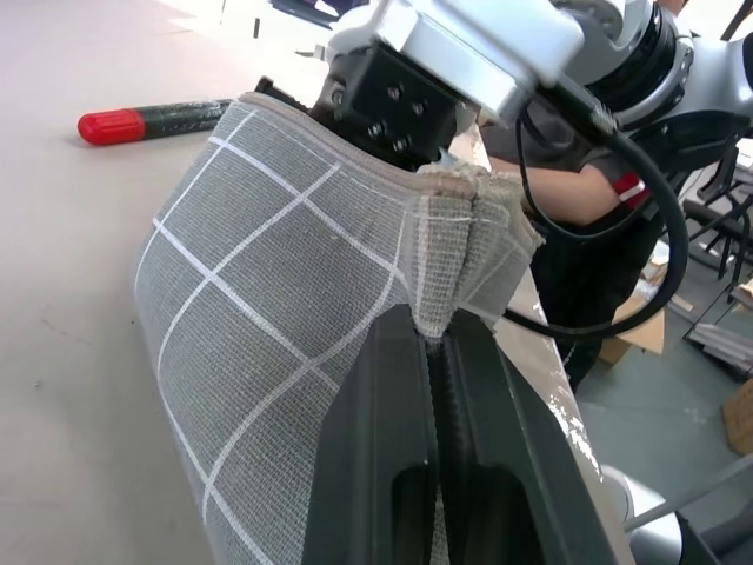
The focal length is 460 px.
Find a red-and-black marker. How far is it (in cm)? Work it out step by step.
Pixel: (147, 123)
Endpoints: (153, 106), (157, 137)
Apparent size = sqrt((157 - 153)^2 + (137 - 106)^2) = 31 px
Actual size ≈ 2.1 cm
Distance = focal length * actual size / apparent size = 460 * 2.1 / 31 = 31.2 cm
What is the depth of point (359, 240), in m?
0.128
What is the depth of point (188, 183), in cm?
16.2
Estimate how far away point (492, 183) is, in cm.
8.6
